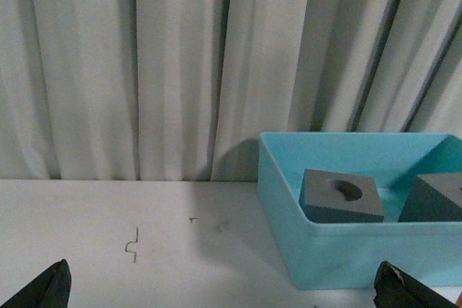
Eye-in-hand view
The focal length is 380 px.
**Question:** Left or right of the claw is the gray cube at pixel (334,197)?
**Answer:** right

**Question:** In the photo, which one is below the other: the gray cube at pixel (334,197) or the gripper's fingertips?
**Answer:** the gripper's fingertips

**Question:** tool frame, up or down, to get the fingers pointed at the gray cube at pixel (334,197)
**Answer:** down

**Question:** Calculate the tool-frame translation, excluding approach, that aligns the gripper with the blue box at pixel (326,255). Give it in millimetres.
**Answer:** right by 146 millimetres, down by 193 millimetres

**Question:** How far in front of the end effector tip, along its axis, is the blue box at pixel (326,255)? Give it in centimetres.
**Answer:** 23.0 centimetres

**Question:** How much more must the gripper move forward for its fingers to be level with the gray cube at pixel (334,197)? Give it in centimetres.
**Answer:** 31.0 centimetres

